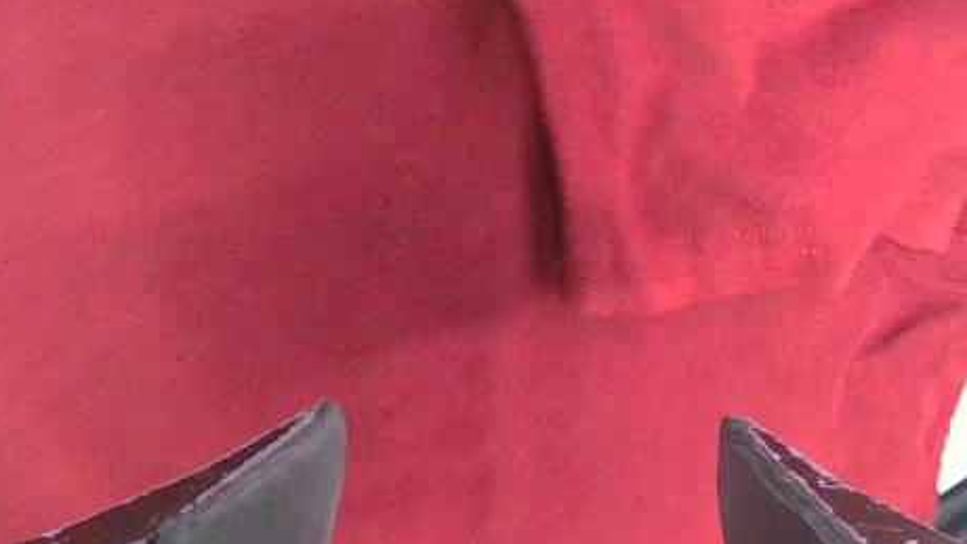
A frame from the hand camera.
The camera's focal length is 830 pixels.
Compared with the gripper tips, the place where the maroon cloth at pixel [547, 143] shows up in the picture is higher.
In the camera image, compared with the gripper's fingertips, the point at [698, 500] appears lower.
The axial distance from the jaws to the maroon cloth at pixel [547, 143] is 9.7 cm.
